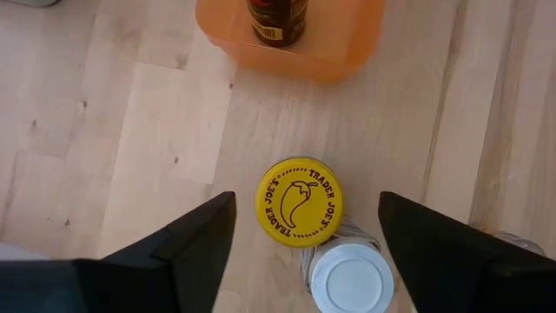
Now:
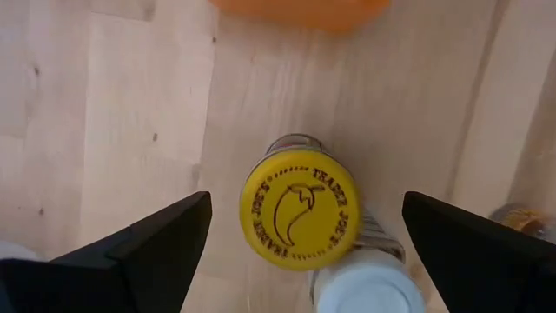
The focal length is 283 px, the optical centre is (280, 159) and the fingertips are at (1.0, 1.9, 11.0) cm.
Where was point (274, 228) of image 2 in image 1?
[281, 213]
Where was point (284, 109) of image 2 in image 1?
[285, 139]
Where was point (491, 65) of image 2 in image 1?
[446, 110]
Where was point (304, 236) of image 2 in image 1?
[303, 219]
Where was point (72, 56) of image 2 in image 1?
[115, 94]
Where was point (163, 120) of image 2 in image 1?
[184, 146]
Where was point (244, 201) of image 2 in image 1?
[260, 191]
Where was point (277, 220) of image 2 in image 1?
[283, 207]
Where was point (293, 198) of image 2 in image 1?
[295, 191]
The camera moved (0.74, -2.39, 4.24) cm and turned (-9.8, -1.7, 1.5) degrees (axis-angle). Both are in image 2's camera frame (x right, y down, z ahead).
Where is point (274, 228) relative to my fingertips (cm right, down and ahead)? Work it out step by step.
In image 1: (281, 213)
Lens distortion: small
Corrected for the turn = (281, 213) rotated by (9.8, 1.7, -1.5) degrees = (290, 164)
Disparity in y = 164 - 228 = -64 px
Pixels from centre = 164 - 159 = 5 px
Depth = (focal length · move down - pixels from centre · move ahead) / disparity = (283 · (-2.39) - 5 · 4.24) / (-64) = (-676.37 - 21.2) / (-64) = -697.57 / (-64) = 10.9 cm
Right of the camera = (x - centre x) · depth / focal length = (274 - 280) · 10.9 / 283 = -0.2 cm
Down from the camera = (y - centre y) · depth / focal length = (228 - 159) · 10.9 / 283 = 2.7 cm
From the fingertips = (right, down, depth) - fingertips = (-0.2, 2.7, 10.9) - (1.0, 1.9, 11.0) = (-1.2, 0.8, -0.1) cm
Between the fingers? yes
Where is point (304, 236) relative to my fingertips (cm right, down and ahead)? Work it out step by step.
In image 1: (303, 219)
Lens distortion: small
Corrected for the turn = (303, 219) rotated by (9.8, 1.7, -1.5) degrees = (312, 169)
Disparity in y = 169 - 236 = -67 px
Pixels from centre = 169 - 159 = 10 px
Depth = (focal length · move down - pixels from centre · move ahead) / disparity = (283 · (-2.39) - 10 · 4.24) / (-67) = (-676.37 - 42.4) / (-67) = -718.77 / (-67) = 10.7 cm
Right of the camera = (x - centre x) · depth / focal length = (304 - 280) · 10.7 / 283 = 0.9 cm
Down from the camera = (y - centre y) · depth / focal length = (236 - 159) · 10.7 / 283 = 2.9 cm
From the fingertips = (right, down, depth) - fingertips = (0.9, 2.9, 10.7) - (1.0, 1.9, 11.0) = (-0.1, 1.0, -0.3) cm
Between the fingers? yes
